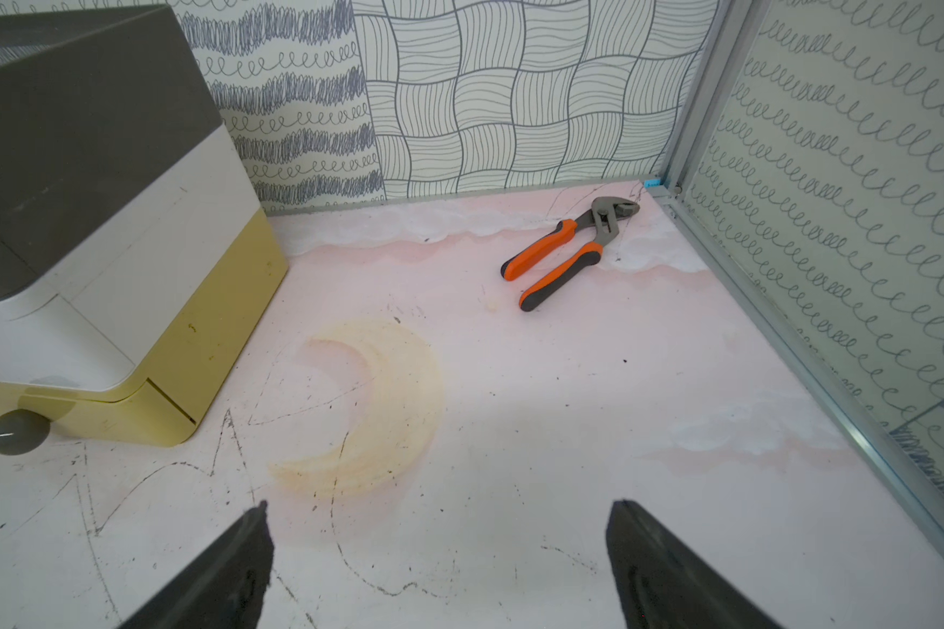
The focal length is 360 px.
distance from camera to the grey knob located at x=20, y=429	24 centimeters.
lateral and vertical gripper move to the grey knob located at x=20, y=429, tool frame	28 centimeters left and 8 centimeters down.
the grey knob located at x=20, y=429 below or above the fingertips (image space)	Above.
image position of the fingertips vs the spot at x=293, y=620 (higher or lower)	Higher.
